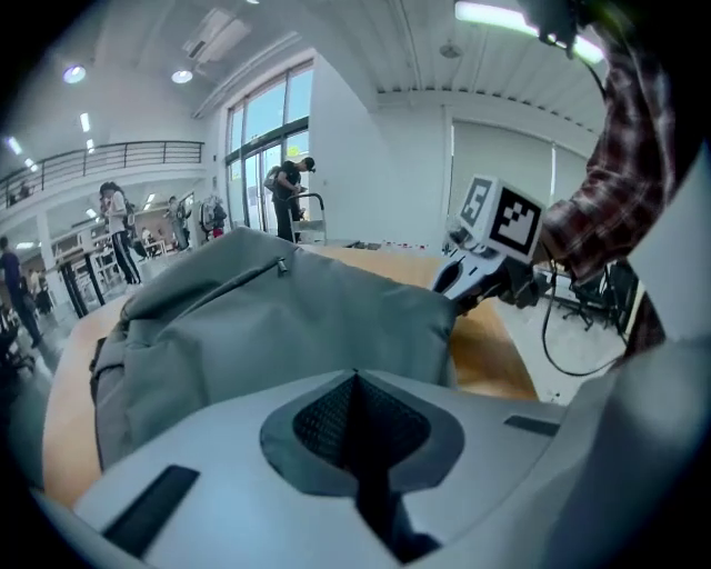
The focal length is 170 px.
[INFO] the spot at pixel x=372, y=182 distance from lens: 2.46 m
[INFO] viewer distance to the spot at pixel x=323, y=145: 2.45 m
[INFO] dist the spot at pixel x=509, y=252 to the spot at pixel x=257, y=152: 5.22 m
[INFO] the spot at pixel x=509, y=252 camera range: 0.12 m
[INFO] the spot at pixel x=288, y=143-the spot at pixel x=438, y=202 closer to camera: The spot at pixel x=438, y=202
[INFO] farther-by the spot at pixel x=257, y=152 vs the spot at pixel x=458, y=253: 3.00 m
